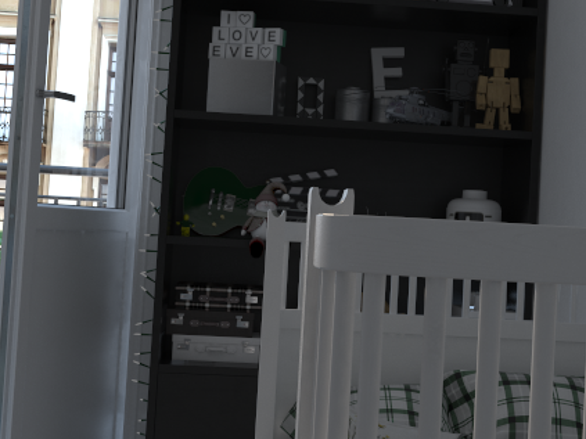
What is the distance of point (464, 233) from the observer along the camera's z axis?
2.20 ft

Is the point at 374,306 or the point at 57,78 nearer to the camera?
the point at 374,306

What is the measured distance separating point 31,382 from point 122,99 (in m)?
0.83

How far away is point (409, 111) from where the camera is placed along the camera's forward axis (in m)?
3.03

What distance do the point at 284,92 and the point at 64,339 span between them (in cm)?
82

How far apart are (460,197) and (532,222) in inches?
14.2

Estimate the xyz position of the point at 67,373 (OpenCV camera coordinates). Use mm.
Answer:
(-562, 382, 3120)

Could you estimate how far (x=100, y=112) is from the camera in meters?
3.23

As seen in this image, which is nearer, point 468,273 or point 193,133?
point 468,273

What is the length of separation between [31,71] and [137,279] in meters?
0.68

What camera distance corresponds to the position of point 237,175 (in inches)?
129

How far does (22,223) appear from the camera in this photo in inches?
113

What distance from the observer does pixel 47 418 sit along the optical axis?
120 inches

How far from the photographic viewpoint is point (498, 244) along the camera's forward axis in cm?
67

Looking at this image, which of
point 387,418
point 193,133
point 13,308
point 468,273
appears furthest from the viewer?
point 193,133

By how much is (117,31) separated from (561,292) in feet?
4.53

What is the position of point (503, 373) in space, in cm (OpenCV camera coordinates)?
(34, 25, 198)

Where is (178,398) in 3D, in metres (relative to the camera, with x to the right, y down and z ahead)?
(-0.27, 0.42, 2.94)

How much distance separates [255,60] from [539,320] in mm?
2368

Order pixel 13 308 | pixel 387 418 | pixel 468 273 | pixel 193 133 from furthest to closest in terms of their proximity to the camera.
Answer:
pixel 193 133, pixel 13 308, pixel 387 418, pixel 468 273

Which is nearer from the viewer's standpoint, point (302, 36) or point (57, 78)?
point (57, 78)

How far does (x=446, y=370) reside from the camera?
207 centimetres

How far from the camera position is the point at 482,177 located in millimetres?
3310
